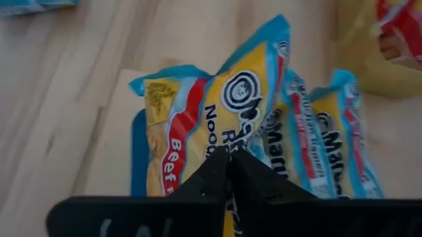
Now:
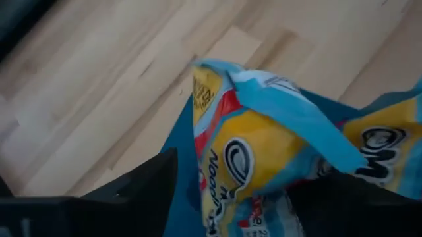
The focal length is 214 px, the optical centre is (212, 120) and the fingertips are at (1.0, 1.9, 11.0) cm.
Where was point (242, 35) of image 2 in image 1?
[135, 73]
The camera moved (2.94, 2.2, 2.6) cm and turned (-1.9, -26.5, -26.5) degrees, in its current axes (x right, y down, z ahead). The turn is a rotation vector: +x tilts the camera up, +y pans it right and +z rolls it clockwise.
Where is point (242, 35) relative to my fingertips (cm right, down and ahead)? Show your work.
Same point in image 1: (135, 73)
Lens distortion: small
Without the rotation = (135, 73) rotated by (1.9, 26.5, 26.5) degrees = (263, 61)
Parallax in y = 61 − 35 = 26 px
Pixels from centre = 61 − 120 = -59 px
Depth = (focal length × move down − pixels from centre × move ahead) / parallax = (214 × 2.2 − (-59) × 2.6) / 26 = (470.8 − (-153.4)) / 26 = 624.2 / 26 = 24.0 cm
Right of the camera = (x − centre x) × depth / focal length = (242 − 212) × 24.0 / 214 = 3.4 cm
Down from the camera = (y − centre y) × depth / focal length = (35 − 120) × 24.0 / 214 = -9.5 cm
From the fingertips = (right, down, depth) − fingertips = (3.4, -9.5, 24.0) − (1.0, 1.9, 11.0) = (2.4, -11.4, 13.0) cm
Would the fingertips close on that exact spot? no
